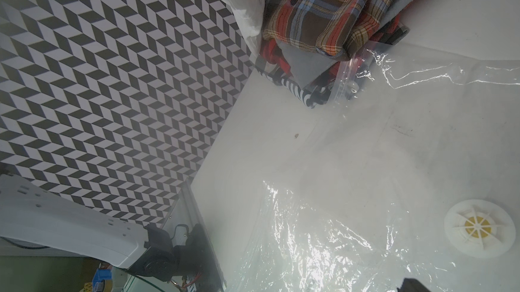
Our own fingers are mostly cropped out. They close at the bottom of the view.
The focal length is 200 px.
**Sideways adjustment for the round white valve @ <479, 228>?**
Right: 19.5 centimeters.

**Please estimate how far the round white valve @ <479, 228> lies ahead of the gripper tips along its pointing axis.**
9.4 centimeters.

**How far should the end effector advance along its axis to be level with the bag @ <335, 235>?**
15.5 centimeters.

**Does the bag @ <335, 235> appear on the right-hand side relative to the gripper? True or false?**
True.

